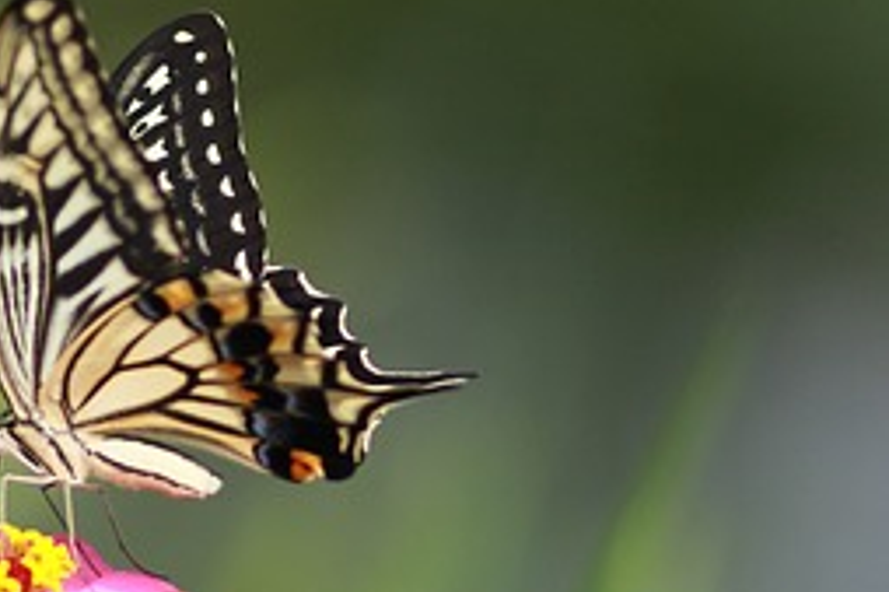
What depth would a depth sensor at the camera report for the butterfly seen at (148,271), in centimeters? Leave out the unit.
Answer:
48.4
